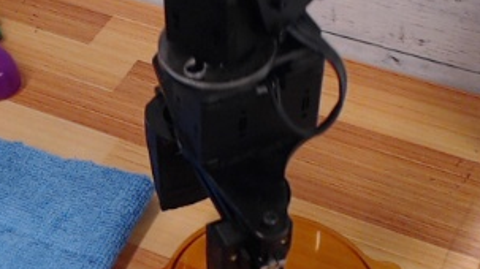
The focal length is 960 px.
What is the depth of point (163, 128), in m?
0.39
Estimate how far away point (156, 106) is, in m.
0.39
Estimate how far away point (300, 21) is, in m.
0.33
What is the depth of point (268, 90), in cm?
33.0
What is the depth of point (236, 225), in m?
0.35
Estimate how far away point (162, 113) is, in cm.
38.8
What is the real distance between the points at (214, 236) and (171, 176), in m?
0.07
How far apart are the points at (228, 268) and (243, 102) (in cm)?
6.3
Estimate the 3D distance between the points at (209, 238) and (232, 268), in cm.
1.4
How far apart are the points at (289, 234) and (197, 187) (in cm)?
7.6
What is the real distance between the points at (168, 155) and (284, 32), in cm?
10.0
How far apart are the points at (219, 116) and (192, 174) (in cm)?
8.4
